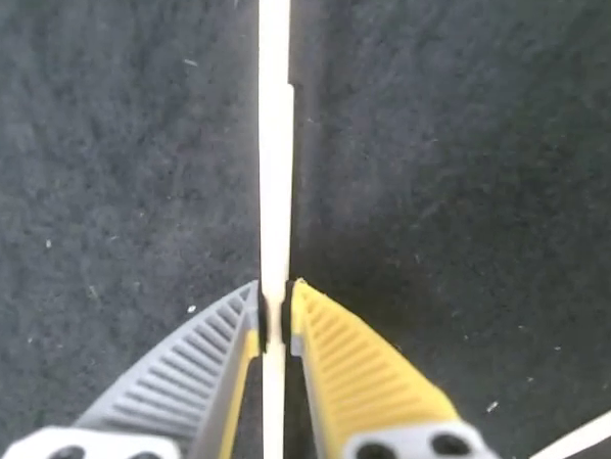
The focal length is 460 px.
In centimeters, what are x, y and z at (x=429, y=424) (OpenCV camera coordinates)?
(2.1, 3.3, 8.0)

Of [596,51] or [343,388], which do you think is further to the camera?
[596,51]

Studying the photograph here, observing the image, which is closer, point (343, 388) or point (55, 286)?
point (343, 388)

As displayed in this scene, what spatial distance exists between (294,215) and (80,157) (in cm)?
6.3

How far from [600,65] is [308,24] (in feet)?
0.264

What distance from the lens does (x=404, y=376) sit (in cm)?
9.3

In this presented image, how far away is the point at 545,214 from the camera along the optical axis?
14.1 cm

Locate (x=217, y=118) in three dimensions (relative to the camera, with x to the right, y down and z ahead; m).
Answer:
(-0.025, -0.031, 0.128)

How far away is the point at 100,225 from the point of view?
0.448ft

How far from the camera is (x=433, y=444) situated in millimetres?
76

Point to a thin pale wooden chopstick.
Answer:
(274, 139)

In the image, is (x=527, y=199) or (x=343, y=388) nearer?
(x=343, y=388)

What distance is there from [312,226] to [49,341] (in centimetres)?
9.0

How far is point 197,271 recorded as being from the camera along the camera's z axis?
14.3 cm

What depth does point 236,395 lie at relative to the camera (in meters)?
0.102

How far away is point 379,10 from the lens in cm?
12.6

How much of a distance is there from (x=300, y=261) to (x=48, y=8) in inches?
3.79

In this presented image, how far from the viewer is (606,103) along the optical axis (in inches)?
5.18
